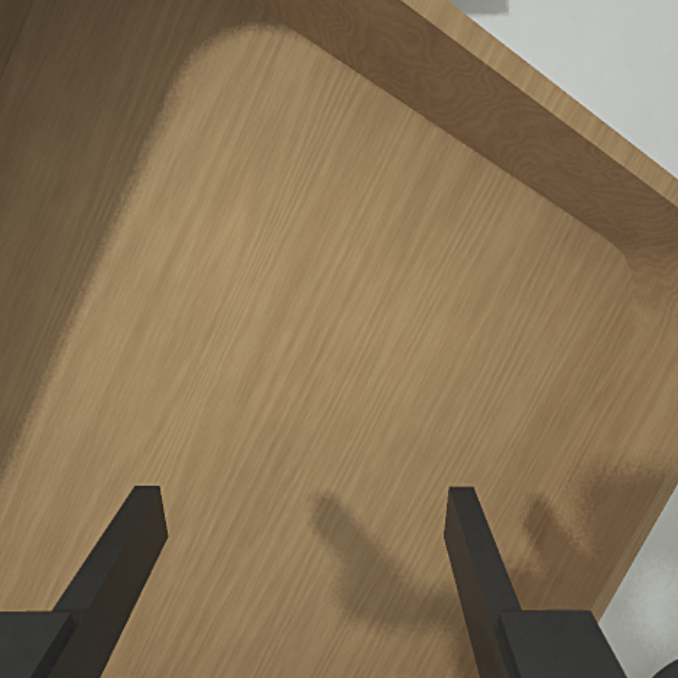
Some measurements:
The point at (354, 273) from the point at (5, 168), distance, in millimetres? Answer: 121 mm.
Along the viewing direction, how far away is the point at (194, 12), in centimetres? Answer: 14.8 cm.
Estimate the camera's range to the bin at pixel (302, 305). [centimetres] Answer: 17.6 cm.
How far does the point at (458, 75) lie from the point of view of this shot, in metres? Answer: 0.133 m.
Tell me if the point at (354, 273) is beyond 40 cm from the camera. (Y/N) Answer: N.
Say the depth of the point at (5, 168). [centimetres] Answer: 14.7 cm.
